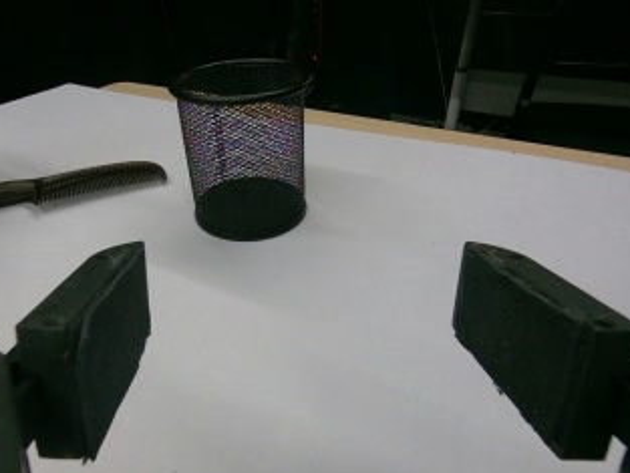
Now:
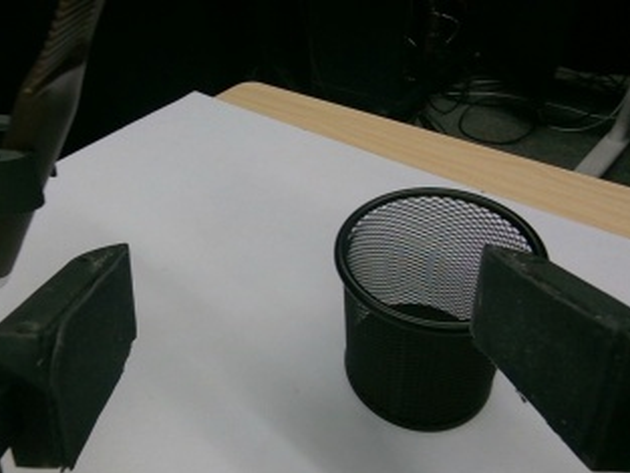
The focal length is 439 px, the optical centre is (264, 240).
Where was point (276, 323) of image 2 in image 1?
[144, 202]
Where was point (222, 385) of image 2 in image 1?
[95, 240]
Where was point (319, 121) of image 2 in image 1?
hidden
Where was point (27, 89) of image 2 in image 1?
moved
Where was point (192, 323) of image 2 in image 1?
[67, 211]
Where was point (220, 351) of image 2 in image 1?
[93, 222]
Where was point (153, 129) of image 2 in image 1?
[30, 107]
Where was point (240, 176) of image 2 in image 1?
[113, 128]
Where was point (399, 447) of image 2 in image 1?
[241, 250]
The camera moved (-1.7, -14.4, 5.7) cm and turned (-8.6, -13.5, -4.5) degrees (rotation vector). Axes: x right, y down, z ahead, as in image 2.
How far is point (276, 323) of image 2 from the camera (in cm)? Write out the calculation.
Match in image 1: (144, 202)
Lens distortion: small
Without the rotation = (144, 202) rotated by (8.6, 13.5, 4.5) degrees = (255, 131)
Disparity in y = 131 - 323 = -192 px
Pixels from centre = 131 - 240 = -109 px
Depth = (focal length * move down - pixels from centre * move ahead) / disparity = (439 * (-14.4) - (-109) * 5.7) / (-192) = (-6321.6 - (-621.3)) / (-192) = -5700.3 / (-192) = 29.7 cm
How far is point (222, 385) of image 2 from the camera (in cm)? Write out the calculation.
Match in image 1: (95, 240)
Lens distortion: small
Without the rotation = (95, 240) rotated by (8.6, 13.5, 4.5) degrees = (207, 167)
Disparity in y = 167 - 385 = -218 px
Pixels from centre = 167 - 240 = -73 px
Depth = (focal length * move down - pixels from centre * move ahead) / disparity = (439 * (-14.4) - (-73) * 5.7) / (-218) = (-6321.6 - (-416.1)) / (-218) = -5905.5 / (-218) = 27.1 cm
